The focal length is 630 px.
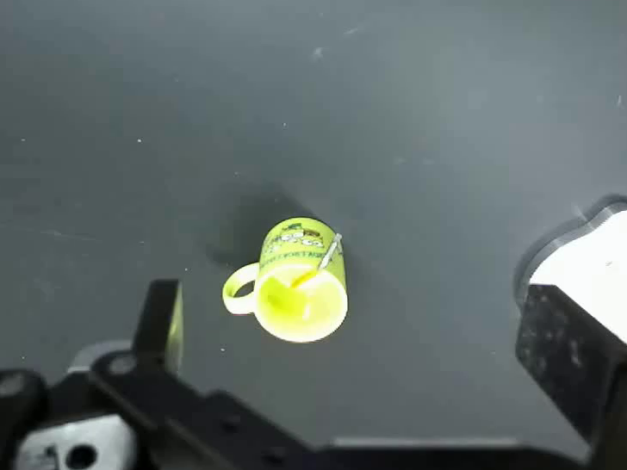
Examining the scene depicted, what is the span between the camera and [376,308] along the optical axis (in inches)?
27.66

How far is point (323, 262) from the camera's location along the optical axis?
1.885ft

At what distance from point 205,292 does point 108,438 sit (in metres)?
0.591

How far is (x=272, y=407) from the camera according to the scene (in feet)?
2.547

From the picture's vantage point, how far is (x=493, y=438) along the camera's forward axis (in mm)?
793

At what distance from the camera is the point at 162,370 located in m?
0.113

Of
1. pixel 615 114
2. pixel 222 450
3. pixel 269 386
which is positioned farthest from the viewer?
pixel 269 386

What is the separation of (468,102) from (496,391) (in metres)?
0.347

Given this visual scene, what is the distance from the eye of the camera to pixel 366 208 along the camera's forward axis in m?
0.645

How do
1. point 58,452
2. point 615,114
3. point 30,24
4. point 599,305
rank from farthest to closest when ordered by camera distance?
1. point 599,305
2. point 615,114
3. point 30,24
4. point 58,452

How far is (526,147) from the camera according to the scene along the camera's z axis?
615 mm

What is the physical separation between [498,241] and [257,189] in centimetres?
24.7

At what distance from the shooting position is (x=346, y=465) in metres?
0.083

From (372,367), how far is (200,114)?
352 mm

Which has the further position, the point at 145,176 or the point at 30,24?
the point at 145,176

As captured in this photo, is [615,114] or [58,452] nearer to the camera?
[58,452]

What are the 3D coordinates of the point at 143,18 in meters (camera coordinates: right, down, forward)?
(-0.154, -0.196, 0.555)

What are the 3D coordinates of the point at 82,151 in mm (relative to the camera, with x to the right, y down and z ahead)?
(-234, -85, 616)

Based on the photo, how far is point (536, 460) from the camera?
3.87 inches

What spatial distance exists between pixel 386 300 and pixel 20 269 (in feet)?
1.344

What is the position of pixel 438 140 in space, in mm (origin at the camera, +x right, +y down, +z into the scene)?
(115, -89, 611)

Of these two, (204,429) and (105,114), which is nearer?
(204,429)

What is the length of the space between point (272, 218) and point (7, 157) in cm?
28.1
